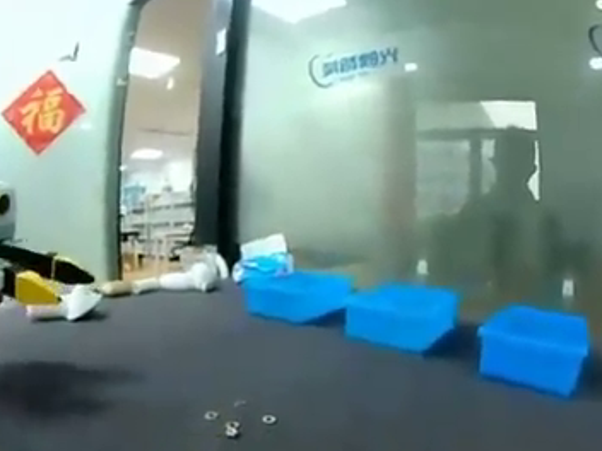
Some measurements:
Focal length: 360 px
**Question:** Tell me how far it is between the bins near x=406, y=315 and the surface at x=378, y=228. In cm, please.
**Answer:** roughly 36.9 centimeters

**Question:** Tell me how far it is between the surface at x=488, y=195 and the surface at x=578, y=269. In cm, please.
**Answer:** roughly 21.2 centimeters

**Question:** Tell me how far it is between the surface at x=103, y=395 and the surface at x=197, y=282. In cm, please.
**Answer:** roughly 47.8 centimeters

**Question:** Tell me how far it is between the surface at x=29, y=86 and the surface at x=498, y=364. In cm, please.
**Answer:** roughly 205.5 centimeters

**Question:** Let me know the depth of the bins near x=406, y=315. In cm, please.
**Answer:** Looks like 39.9 centimeters.

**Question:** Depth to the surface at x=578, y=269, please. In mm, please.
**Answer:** It's 482 millimeters away.

